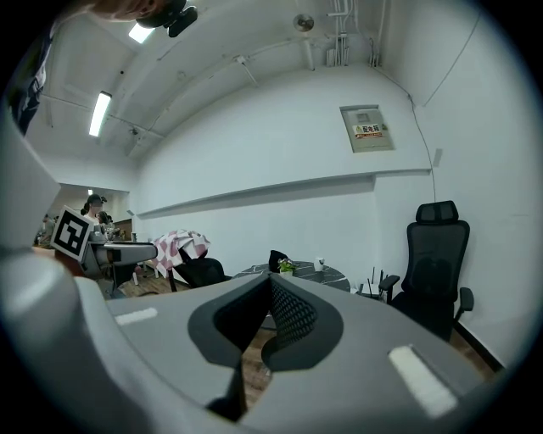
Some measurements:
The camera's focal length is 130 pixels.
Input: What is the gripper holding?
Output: The gripper isn't holding anything.
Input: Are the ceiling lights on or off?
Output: They are on
Input: Depth estimate for the spot seen at (372, 130), please. (Unit: metres) Answer in JSON.
Output: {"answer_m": 0.93}
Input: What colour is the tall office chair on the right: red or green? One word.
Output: Black
